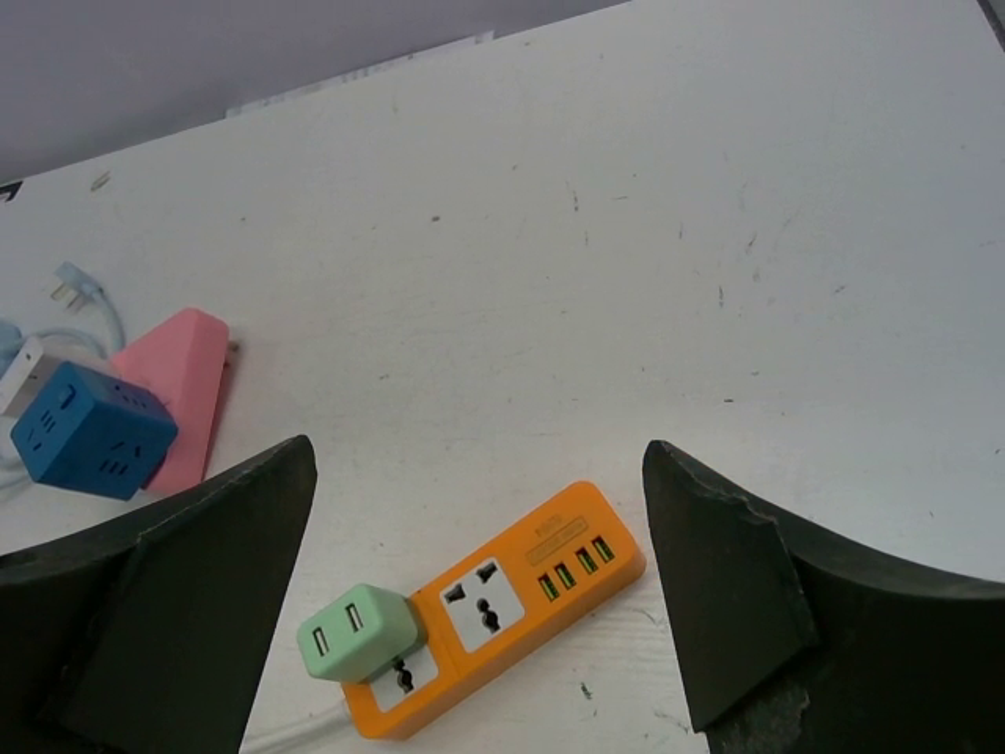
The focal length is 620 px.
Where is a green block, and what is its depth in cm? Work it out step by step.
Location: (350, 643)
Edge pixels: (307, 671), (407, 602)
Size in pixels = sqrt((407 - 307)^2 + (671 - 602)^2) = 121 px
Real size ≈ 5.1 cm
Distance = focal length * real size / size in pixels = 620 * 5.1 / 121 = 26.1 cm
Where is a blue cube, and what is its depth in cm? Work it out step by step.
Location: (96, 432)
Edge pixels: (74, 488), (113, 379)
Size in pixels = sqrt((113 - 74)^2 + (488 - 379)^2) = 116 px
Real size ≈ 7.1 cm
Distance = focal length * real size / size in pixels = 620 * 7.1 / 116 = 37.9 cm
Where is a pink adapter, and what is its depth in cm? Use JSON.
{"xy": [176, 360], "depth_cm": 43.4}
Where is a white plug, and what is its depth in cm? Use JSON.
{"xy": [40, 357], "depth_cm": 41.1}
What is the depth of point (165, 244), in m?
0.592
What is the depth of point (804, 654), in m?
0.071
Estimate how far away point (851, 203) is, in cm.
36.7
